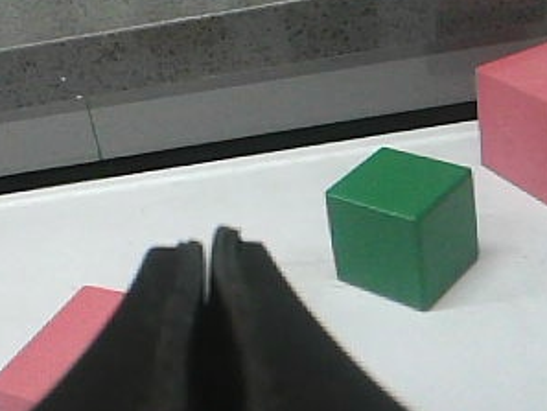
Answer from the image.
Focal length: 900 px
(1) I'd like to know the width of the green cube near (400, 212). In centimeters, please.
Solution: 7 cm wide.
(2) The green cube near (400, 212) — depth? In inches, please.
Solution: The green cube near (400, 212) sits about 15 in away.
